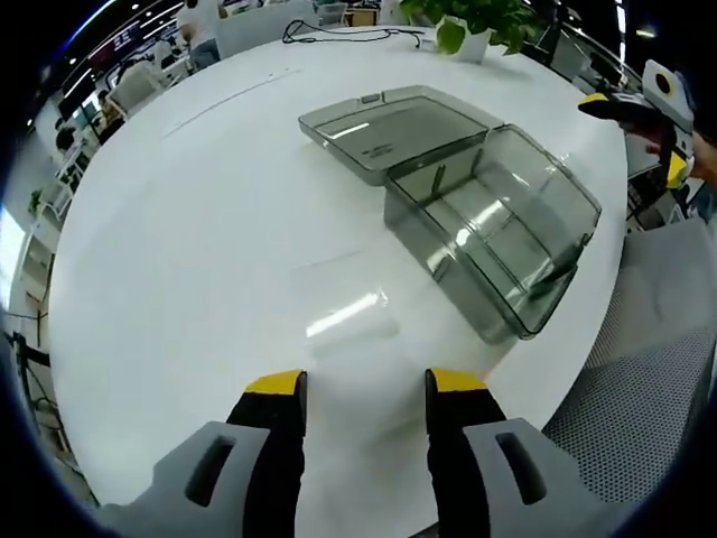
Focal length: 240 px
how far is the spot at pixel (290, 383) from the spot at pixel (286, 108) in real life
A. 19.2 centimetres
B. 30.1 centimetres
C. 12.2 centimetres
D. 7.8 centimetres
B
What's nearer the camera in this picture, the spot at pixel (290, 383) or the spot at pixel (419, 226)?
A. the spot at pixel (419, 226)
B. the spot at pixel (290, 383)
B
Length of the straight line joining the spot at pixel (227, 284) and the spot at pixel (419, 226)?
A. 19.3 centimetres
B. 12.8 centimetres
B
